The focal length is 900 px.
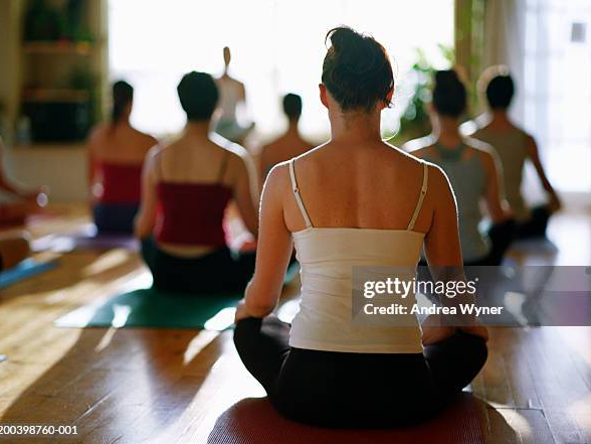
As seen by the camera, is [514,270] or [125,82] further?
[125,82]

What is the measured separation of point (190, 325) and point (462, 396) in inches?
45.9

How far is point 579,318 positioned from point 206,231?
1.44m

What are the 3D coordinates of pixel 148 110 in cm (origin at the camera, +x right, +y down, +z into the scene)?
(-132, -100, 811)

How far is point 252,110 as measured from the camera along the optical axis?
25.8 ft

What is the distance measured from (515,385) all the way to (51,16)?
622 centimetres

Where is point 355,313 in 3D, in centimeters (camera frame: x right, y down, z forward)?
(13, 19, 191)

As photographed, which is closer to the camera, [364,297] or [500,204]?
[364,297]

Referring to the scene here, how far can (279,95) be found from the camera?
777 centimetres

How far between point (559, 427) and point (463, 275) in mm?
418

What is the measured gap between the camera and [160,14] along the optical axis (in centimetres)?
794

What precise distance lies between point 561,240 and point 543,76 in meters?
2.32

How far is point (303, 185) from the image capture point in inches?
75.6

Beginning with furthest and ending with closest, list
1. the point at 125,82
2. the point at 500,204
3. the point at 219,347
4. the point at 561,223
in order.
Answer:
the point at 561,223
the point at 125,82
the point at 500,204
the point at 219,347

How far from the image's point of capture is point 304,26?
25.4 feet

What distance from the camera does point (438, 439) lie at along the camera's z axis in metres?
1.94

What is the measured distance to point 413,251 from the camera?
194 centimetres

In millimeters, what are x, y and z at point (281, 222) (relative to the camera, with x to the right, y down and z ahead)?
(-30, 0, 1969)

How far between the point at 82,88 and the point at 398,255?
6.27 meters

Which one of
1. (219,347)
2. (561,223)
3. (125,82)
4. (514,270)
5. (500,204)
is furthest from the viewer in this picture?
(561,223)

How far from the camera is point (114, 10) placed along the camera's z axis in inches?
315

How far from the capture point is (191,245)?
359 centimetres

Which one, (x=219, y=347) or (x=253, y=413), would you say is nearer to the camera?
(x=253, y=413)
